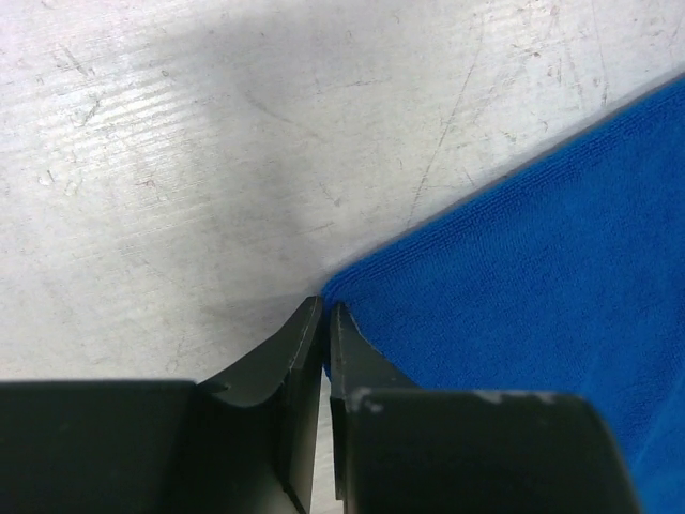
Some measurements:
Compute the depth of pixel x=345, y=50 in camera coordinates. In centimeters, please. 12.5 cm.
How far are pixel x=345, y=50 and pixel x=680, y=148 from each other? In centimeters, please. 13.3 cm.
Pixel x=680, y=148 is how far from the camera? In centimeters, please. 15.7 cm.
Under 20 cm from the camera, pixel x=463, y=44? Yes.
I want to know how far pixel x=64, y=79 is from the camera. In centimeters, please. 11.2 cm.
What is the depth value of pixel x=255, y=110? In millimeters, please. 126 mm.
